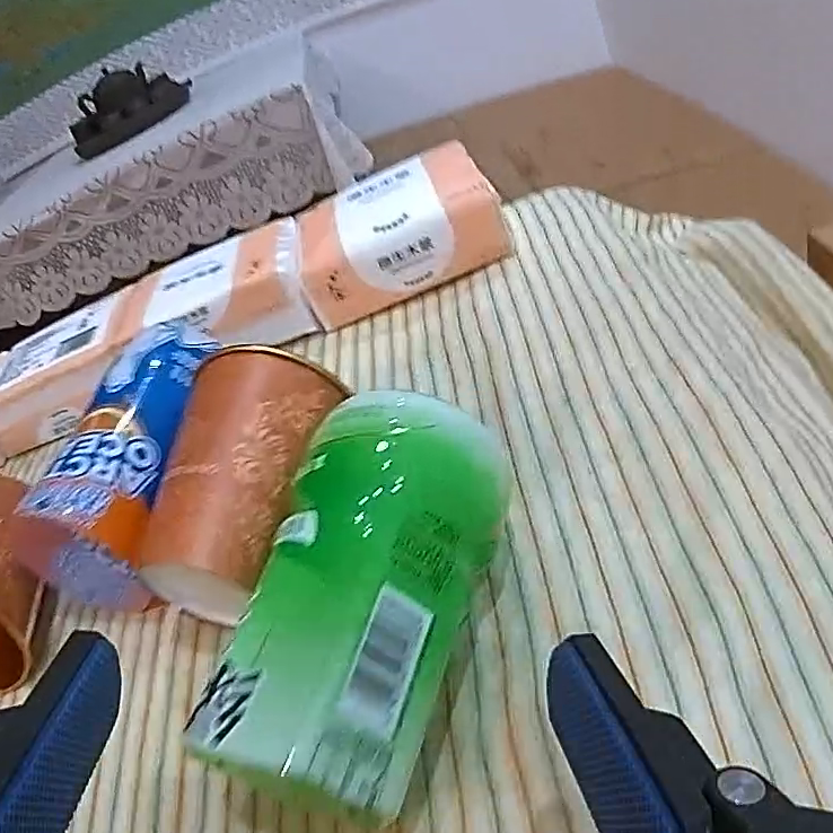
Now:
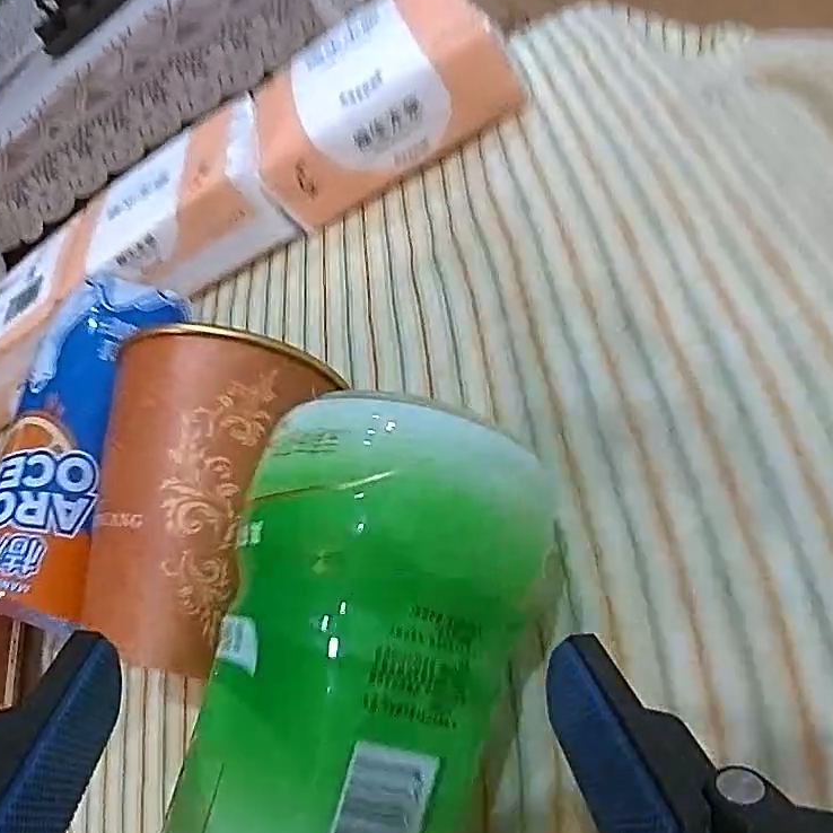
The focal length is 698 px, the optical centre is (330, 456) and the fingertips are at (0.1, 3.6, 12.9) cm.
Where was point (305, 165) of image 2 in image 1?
[337, 275]
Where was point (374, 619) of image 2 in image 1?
[397, 511]
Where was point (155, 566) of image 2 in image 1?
[221, 500]
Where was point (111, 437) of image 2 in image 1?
[189, 418]
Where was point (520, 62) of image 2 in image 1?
[509, 224]
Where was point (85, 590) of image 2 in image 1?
[144, 531]
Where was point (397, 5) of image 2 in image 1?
[424, 164]
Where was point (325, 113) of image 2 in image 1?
[359, 237]
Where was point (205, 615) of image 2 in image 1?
[253, 542]
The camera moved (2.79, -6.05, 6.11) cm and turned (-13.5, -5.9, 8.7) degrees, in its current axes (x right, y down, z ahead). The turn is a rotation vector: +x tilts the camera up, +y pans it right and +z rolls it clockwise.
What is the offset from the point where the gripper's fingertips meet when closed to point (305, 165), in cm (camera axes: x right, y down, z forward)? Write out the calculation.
Same point in image 1: (337, 275)
Lens distortion: too large to triangulate
Depth by eye: about 26.0 cm
Right of the camera: about -1.0 cm
Down from the camera: about -11.6 cm
Offset = (right, down, depth) - fingertips = (-1.0, -11.6, 26.0) - (0.1, 3.6, 12.9) = (-1.1, -15.2, 13.1) cm
Is that point where the fingertips would close? no
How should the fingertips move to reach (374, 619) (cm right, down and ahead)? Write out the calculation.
Same point in image 1: (397, 511)
Lens distortion: small
Without the rotation = (397, 511) rotated by (13.5, 5.9, -8.7) degrees = (467, 329)
Parallax in y = 329 - 619 = -290 px
Pixels from centre = 329 - 456 = -127 px
Depth = (focal length * move down - pixels from centre * move ahead) / parallax = (698 * (-6.05) - (-127) * 6.11) / (-290) = (-4222.9 - (-775.97)) / (-290) = -3446.93 / (-290) = 11.9 cm
Right of the camera = (x - centre x) * depth / focal length = (374 - 330) * 11.9 / 698 = 0.8 cm
Down from the camera = (y - centre y) * depth / focal length = (619 - 456) * 11.9 / 698 = 2.8 cm
Offset = (right, down, depth) - fingertips = (0.8, 2.8, 11.9) - (0.1, 3.6, 12.9) = (0.7, -0.8, -1.0) cm
Is that point where the fingertips would close? maybe
